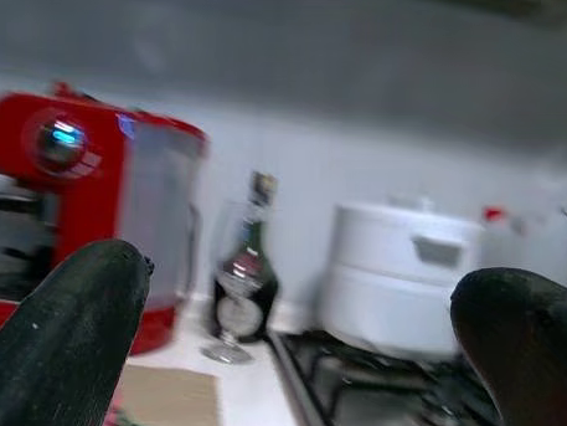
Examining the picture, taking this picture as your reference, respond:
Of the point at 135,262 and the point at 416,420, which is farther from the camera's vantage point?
the point at 416,420

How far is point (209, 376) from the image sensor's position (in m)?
0.517

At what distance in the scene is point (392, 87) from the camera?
829 mm

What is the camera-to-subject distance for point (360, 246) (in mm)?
594

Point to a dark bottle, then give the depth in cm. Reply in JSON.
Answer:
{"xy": [258, 272], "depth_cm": 64.0}

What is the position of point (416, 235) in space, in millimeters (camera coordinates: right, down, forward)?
(147, 26, 567)

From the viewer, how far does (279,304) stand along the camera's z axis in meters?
0.770

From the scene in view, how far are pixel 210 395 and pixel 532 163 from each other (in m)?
0.670

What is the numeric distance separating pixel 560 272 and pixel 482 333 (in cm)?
67.2

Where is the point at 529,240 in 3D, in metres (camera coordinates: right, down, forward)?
(0.327, 0.037, 0.681)

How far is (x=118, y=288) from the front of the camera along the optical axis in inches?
3.24

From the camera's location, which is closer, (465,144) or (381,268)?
(381,268)

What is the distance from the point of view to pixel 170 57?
79.4 centimetres

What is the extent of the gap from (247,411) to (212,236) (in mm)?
347

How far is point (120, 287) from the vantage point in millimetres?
84

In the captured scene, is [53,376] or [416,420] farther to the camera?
[416,420]

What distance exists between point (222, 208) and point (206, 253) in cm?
7.4

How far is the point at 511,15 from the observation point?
0.853 meters
